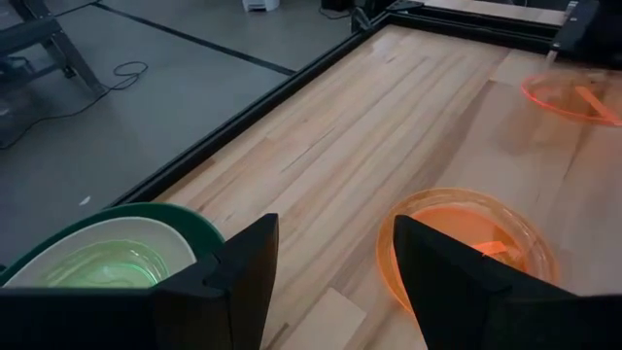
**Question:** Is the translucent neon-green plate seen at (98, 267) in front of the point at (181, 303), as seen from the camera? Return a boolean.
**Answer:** False

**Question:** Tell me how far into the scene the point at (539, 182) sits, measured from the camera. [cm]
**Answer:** Roughly 35.8 cm.

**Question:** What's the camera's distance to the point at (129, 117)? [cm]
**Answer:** The depth is 222.1 cm.

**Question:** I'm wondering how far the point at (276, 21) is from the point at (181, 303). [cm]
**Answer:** Straight line: 346.1 cm.

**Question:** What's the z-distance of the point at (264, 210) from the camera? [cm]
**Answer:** It's roughly 37.1 cm from the lens.

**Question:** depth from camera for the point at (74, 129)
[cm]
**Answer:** About 218.2 cm.

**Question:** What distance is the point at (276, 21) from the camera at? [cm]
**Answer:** Looks like 310.6 cm.

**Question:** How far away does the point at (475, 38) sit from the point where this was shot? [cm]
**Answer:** I'd estimate 59.3 cm.

